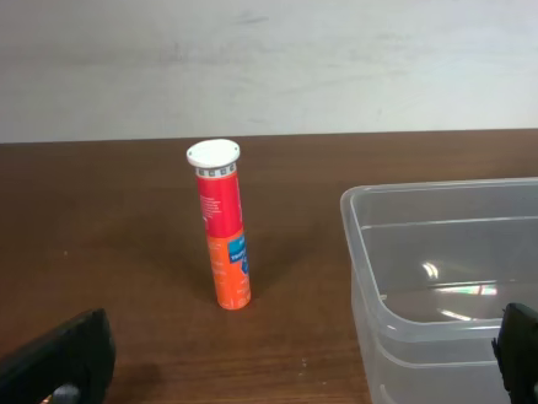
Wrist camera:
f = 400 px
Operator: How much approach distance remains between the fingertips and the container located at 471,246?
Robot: 199mm
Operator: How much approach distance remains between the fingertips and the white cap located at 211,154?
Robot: 175mm
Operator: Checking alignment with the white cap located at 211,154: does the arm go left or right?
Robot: left
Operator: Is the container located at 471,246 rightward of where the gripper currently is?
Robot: yes
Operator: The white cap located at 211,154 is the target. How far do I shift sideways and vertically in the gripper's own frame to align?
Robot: left by 64mm, down by 24mm
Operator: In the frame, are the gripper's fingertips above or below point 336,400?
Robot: above
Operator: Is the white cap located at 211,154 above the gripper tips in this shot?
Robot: yes
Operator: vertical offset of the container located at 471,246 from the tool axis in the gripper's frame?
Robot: down by 114mm
